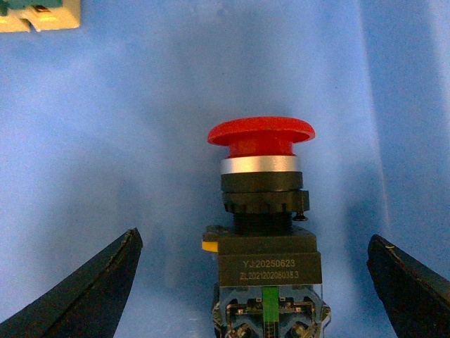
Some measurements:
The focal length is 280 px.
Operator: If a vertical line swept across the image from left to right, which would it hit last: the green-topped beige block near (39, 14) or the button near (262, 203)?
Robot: the button
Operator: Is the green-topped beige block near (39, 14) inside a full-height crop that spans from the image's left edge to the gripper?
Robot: yes
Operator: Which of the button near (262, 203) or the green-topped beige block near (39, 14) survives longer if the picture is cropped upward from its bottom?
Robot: the green-topped beige block
